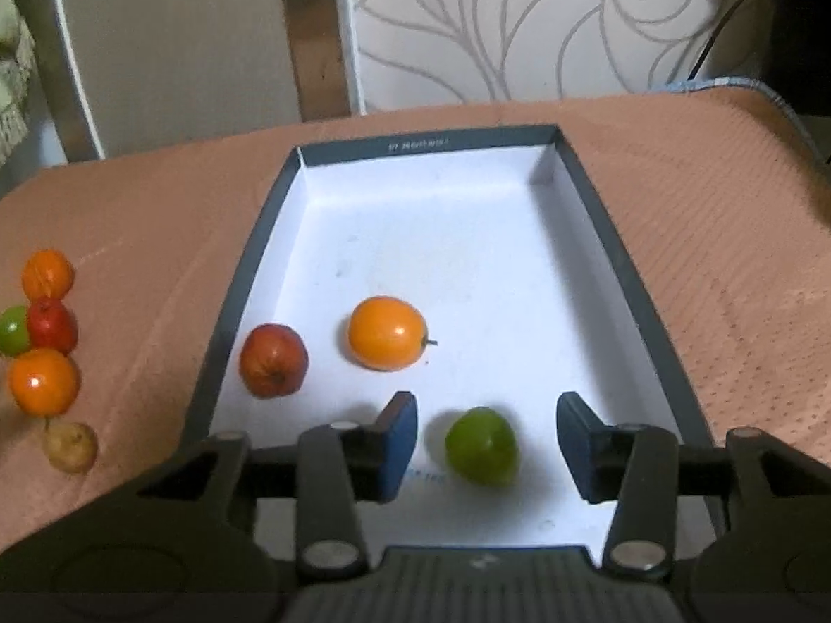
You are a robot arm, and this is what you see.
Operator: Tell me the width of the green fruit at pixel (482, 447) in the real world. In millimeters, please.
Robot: Around 27 mm, I'd say.
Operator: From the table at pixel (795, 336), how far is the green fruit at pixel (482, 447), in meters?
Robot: Around 0.176 m, point to point.
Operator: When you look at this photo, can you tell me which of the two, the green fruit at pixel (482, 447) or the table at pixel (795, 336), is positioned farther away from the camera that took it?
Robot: My answer is the table.
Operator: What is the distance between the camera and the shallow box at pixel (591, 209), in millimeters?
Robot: About 267 mm.
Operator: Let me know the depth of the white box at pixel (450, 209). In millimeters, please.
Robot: Its depth is about 324 mm.
